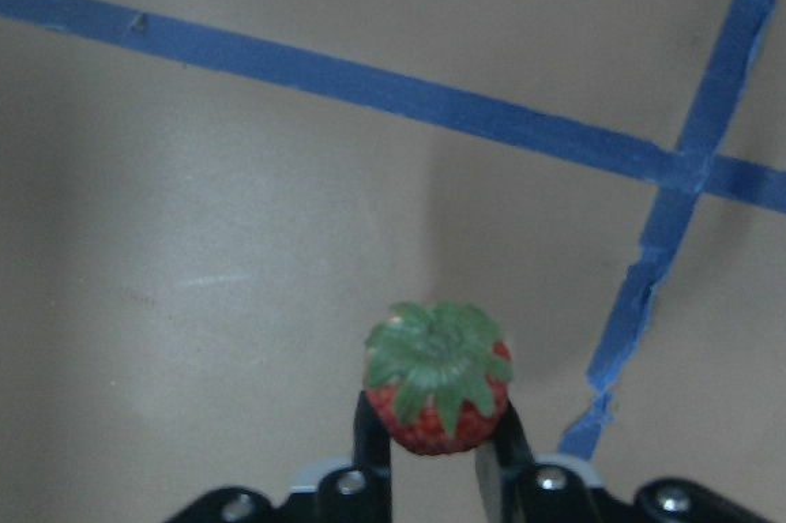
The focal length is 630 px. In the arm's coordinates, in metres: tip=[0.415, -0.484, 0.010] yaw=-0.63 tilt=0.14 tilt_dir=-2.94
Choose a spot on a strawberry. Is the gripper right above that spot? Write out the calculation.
Strawberry: pixel (439, 371)
Going straight down, the gripper lands at: (434, 400)
Error right in the picture ~ 0.002 m
Error up in the picture ~ 0.029 m
Picture right, in the arm's axes = (cos(yaw), sin(yaw)) = (cos(-0.63), sin(-0.63)) = (0.808, -0.589)
Picture up, in the arm's axes = (-sin(yaw), cos(yaw)) = (0.589, 0.808)
Move = error right * picture right + error up * picture up = 0.002 * (0.808, -0.589) + 0.029 * (0.589, 0.808) = (0.019, 0.022) m
Target = tip + move = (0.415, -0.484) + (0.019, 0.022) = (0.434, -0.462) m
Length of the move = sqrt(0.019**2 + 0.022**2) = 0.029 m
Lined up (within 0.02 m)? 0.029 >= 0.02, so no
